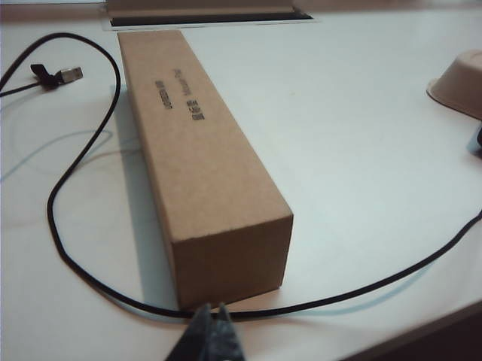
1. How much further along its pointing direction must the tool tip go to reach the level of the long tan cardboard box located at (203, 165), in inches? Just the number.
4.7
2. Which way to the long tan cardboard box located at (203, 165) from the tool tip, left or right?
left
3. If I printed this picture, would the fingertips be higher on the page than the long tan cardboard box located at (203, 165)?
no
